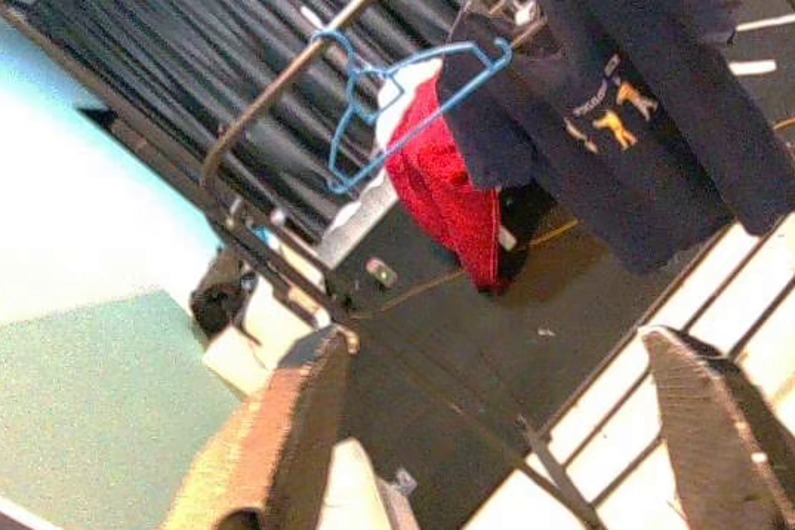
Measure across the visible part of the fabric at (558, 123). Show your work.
Real span ≈ 34.4 cm
Opposite edges: (466, 160), (724, 60)
Span in pixels = √((724 - 466)² + (160 - 60)²) = 277 px
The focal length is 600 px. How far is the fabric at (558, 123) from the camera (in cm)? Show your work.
Depth = focal length · real span / span in pixels = 600 · 34.4 / 277 = 74.5 cm
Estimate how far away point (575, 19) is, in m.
0.700
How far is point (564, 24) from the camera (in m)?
0.703
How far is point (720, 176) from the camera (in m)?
0.747
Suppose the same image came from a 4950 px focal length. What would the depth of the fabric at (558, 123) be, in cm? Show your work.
Depth = focal length · real span / span in pixels = 4950 · 34.4 / 277 = 614.7 cm
